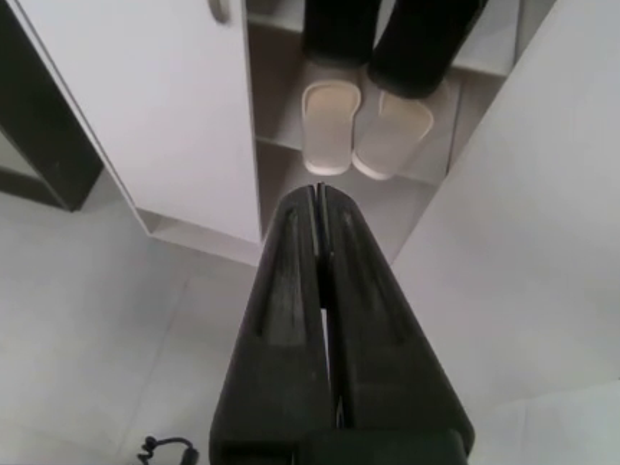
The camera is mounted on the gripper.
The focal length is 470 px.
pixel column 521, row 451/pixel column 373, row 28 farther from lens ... pixel column 521, row 451
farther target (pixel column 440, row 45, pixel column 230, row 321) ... pixel column 230, row 321
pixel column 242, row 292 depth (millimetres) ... 934
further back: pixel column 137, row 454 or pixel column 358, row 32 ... pixel column 137, row 454
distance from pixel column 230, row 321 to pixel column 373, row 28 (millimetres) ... 616
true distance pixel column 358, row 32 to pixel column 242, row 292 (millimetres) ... 584
